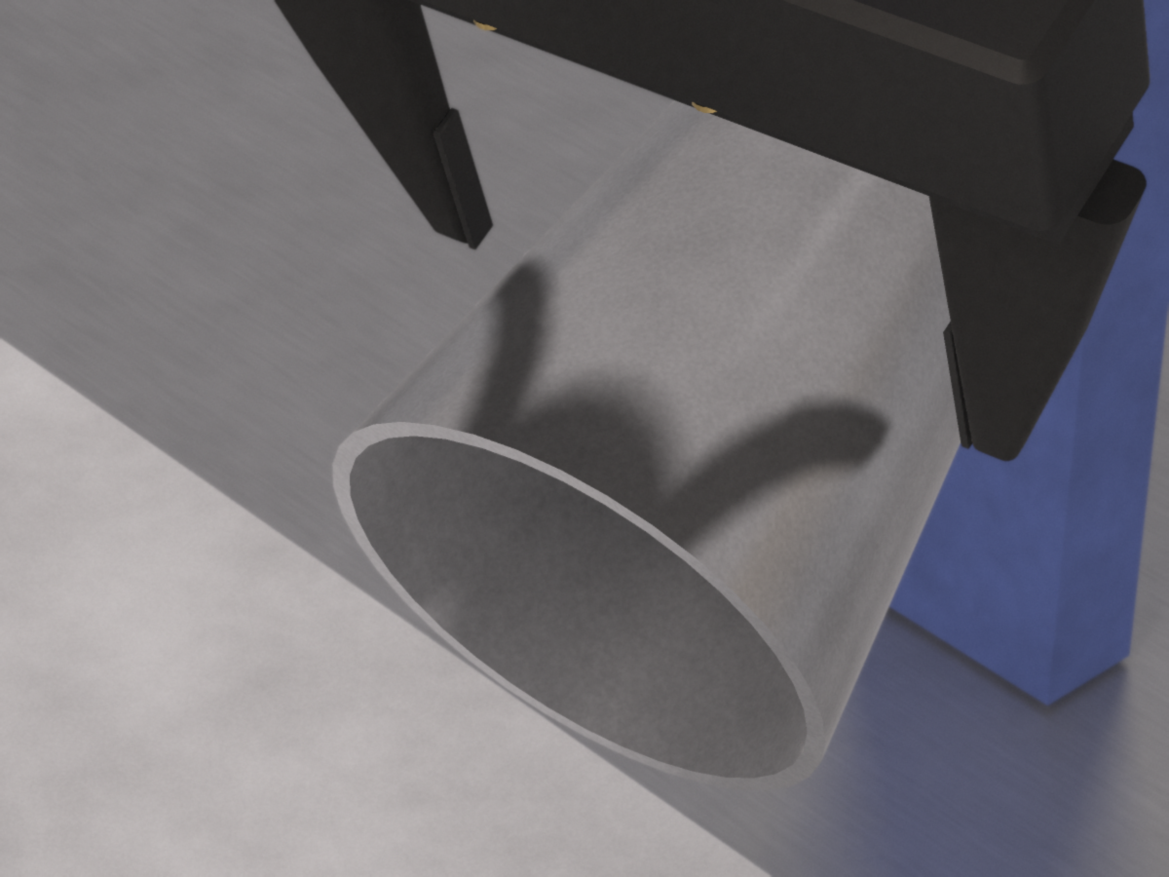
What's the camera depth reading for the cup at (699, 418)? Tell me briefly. About 565 millimetres from the camera.
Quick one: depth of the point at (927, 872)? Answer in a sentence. That's 2107 millimetres.
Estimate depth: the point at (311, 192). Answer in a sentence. The camera is 2655 millimetres from the point at (311, 192).
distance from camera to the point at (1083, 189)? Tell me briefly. 512 millimetres or so.
